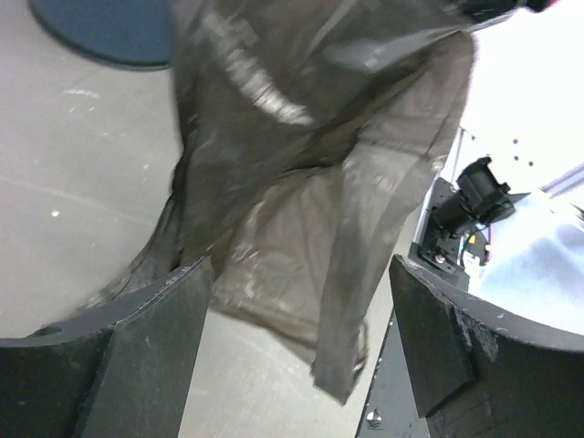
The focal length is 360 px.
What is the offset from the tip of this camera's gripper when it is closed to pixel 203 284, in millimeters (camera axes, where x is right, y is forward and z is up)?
(-37, -12, -6)

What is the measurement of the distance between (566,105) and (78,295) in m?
0.859

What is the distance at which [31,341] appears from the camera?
0.061 metres

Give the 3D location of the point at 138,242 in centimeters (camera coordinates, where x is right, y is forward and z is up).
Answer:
(-17.6, 39.3, -2.5)

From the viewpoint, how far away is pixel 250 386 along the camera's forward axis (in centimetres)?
36.9

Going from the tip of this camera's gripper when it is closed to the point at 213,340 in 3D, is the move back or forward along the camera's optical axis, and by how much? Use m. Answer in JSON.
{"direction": "forward", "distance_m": 0.226}

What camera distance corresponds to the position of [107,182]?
41.3 centimetres

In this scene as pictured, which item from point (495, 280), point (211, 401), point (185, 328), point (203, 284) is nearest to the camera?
point (185, 328)

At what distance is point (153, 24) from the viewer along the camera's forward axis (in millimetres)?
486

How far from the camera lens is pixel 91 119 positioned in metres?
0.443

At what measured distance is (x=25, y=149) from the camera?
393 mm

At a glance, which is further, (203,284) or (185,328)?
(203,284)

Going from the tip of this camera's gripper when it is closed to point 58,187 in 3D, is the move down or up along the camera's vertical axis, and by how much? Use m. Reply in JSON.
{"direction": "up", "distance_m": 0.054}

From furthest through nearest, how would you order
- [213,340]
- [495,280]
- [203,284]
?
[495,280] > [213,340] > [203,284]

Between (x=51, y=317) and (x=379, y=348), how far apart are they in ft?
1.192

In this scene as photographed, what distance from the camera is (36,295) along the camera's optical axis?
331 mm

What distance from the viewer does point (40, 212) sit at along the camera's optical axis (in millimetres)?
368

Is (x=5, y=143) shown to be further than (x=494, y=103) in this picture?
No

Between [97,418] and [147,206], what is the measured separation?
0.378m

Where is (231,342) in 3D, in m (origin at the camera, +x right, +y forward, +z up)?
(-0.070, 0.382, -0.132)

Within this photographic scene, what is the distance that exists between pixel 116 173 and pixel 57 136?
0.262ft

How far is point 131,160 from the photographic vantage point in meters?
0.439

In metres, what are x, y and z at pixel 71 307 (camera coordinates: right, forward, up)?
(-0.216, 0.338, -0.084)

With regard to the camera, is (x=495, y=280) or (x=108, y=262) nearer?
(x=108, y=262)

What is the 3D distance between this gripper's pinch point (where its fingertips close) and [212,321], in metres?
0.269

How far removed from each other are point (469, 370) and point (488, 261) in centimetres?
61.6

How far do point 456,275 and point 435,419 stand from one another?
0.512 meters
